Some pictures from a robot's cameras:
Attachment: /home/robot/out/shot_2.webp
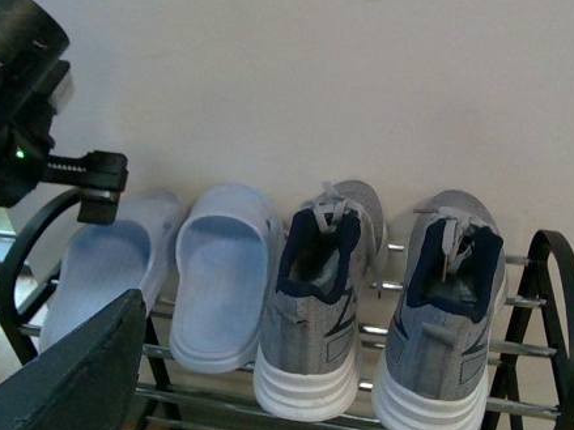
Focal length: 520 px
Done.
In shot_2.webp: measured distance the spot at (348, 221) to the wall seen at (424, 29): 20.8 cm
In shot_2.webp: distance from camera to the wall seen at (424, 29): 47.3 cm
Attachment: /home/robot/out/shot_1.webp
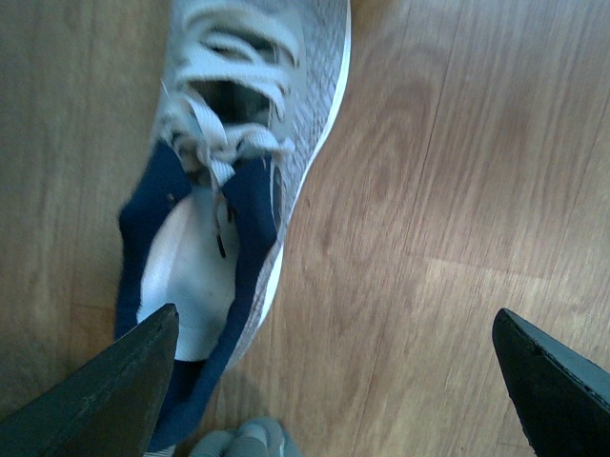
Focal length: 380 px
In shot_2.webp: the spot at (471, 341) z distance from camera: 34.7 cm
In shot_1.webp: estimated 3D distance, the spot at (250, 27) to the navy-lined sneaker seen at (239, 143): 5.1 cm
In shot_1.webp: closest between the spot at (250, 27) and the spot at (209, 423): the spot at (250, 27)
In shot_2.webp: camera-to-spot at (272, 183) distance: 59.7 cm
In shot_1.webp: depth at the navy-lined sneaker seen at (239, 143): 13.9 cm
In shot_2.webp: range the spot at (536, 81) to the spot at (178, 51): 35.7 cm
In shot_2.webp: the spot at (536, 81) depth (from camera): 47.6 cm
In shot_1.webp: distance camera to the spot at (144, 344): 8.0 cm
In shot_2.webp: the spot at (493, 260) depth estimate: 35.8 cm
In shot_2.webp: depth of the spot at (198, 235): 53.6 cm
